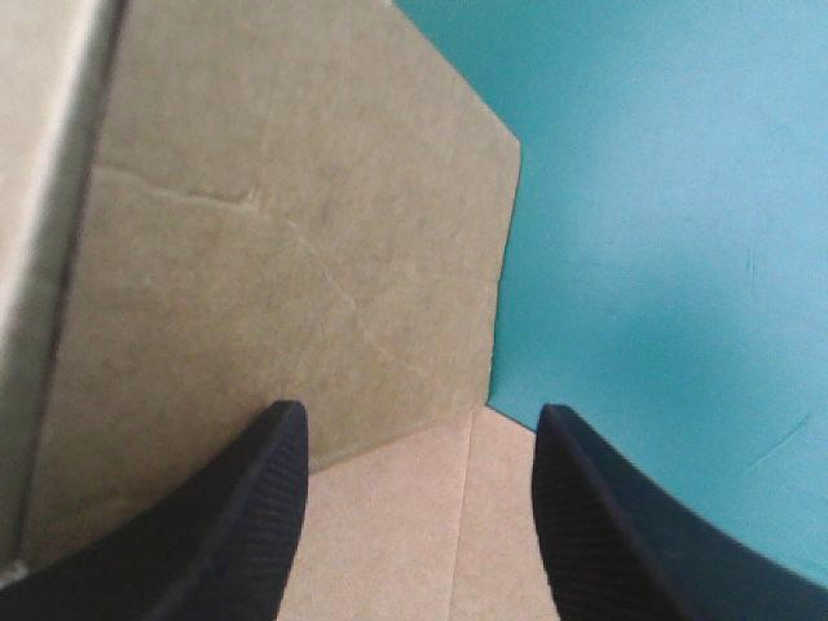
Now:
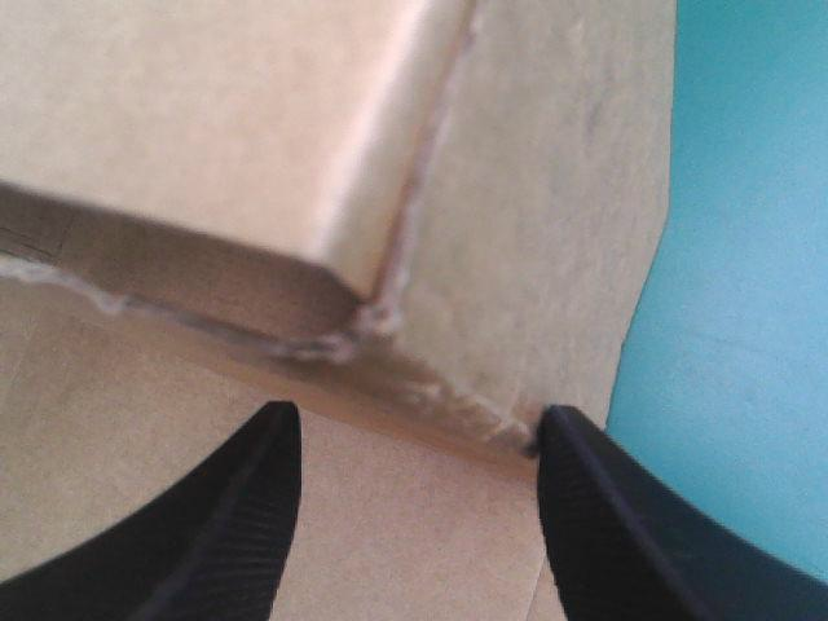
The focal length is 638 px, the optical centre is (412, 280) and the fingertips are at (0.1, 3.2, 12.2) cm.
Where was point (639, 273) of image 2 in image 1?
[497, 222]
